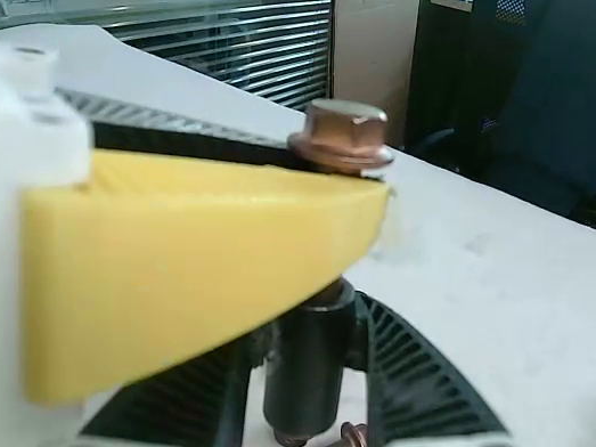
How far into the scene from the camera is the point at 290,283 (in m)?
0.077

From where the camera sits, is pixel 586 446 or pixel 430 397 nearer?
pixel 430 397

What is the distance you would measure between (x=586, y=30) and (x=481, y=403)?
0.542m

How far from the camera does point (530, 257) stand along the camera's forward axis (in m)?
0.348

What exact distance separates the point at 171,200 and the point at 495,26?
649 millimetres

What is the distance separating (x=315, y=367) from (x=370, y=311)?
1.8 centimetres

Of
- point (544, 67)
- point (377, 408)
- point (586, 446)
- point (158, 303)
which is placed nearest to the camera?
point (158, 303)

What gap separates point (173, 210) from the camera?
0.061m

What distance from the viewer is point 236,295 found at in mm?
70

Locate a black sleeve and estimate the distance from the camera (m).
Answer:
[312, 360], 0.119 m

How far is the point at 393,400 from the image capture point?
90 millimetres

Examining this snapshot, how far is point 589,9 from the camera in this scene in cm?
49.6

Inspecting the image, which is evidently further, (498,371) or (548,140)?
(548,140)

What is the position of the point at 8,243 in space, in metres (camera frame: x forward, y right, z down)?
(0.055, -0.030, 0.002)

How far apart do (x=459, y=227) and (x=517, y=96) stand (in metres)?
0.306

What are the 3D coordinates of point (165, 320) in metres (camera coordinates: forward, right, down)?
(0.063, -0.016, 0.012)

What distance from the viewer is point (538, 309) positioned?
12.04 inches

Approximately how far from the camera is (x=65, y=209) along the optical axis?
5.3 cm
